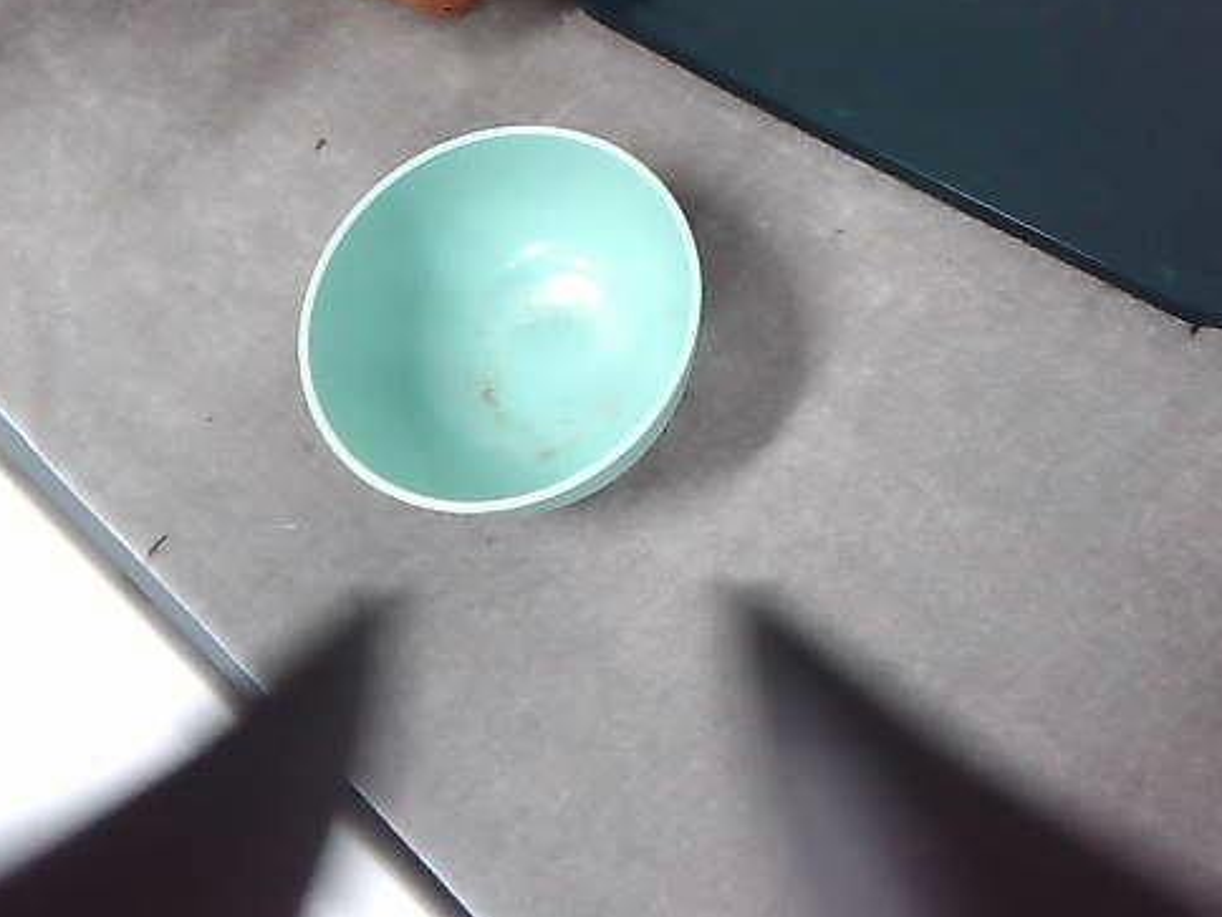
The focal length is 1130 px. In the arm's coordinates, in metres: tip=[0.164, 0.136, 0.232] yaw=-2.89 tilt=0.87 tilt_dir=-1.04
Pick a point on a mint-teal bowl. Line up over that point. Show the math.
Mint-teal bowl: pixel (498, 319)
Where the gripper would land: (793, 798)
Gap right in the image ≈ -0.084 m
Gap up in the image ≈ 0.149 m
Image right, in the arm's axes = (cos(yaw), sin(yaw)) = (cos(-2.89), sin(-2.89)) = (-0.969, -0.249)
Image up, in the arm's axes = (-sin(yaw), cos(yaw)) = (0.249, -0.969)
Move = gap right × image right + gap up × image up = -0.084 × (-0.969, -0.249) + 0.149 × (0.249, -0.969) = (0.118, -0.123) m
Goal = tip + move = (0.164, 0.136) + (0.118, -0.123) = (0.282, 0.013) m
Distance to move = √(0.118² + (-0.123)²) = 0.170 m
Already lined up (within 0.02 m)? 0.170 ≥ 0.02, so no
